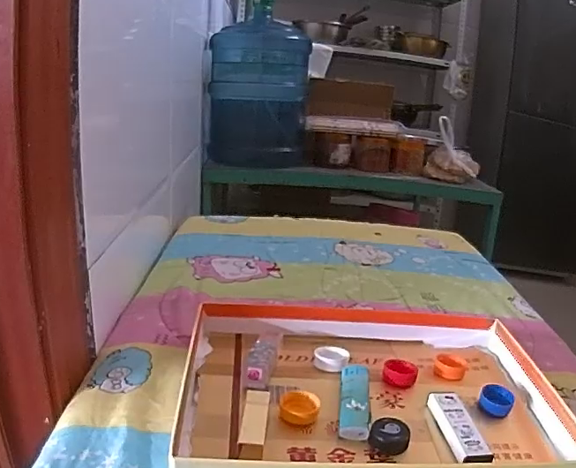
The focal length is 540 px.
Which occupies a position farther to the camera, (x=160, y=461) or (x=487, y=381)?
(x=487, y=381)

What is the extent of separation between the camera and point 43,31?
1.147 ft

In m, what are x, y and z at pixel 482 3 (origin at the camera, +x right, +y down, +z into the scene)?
(0.952, -1.211, 2.452)

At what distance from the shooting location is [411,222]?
213.9 cm

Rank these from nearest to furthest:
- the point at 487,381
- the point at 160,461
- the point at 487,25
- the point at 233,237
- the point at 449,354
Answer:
1. the point at 160,461
2. the point at 487,381
3. the point at 449,354
4. the point at 233,237
5. the point at 487,25

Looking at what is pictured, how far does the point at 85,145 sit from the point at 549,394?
0.45m

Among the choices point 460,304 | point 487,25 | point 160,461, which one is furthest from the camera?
point 487,25

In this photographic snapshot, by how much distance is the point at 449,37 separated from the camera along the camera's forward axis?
98.75 inches

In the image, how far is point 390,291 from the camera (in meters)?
0.67

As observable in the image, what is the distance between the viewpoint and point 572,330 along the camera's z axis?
1.92m

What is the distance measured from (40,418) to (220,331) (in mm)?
191

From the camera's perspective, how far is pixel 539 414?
1.364 feet

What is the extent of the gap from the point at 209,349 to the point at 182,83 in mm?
663

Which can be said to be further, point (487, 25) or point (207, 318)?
point (487, 25)

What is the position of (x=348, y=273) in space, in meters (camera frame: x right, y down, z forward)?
(0.080, 0.051, 0.715)

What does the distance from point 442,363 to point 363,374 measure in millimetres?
88

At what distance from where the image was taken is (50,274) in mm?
394

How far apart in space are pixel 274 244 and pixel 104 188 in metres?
0.35

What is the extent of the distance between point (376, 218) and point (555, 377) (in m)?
1.68

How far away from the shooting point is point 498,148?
7.671 feet

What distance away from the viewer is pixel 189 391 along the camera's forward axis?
0.40 m

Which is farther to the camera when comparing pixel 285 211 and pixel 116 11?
pixel 285 211

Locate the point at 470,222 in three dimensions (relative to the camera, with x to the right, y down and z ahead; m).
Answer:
(0.901, -0.091, 2.624)
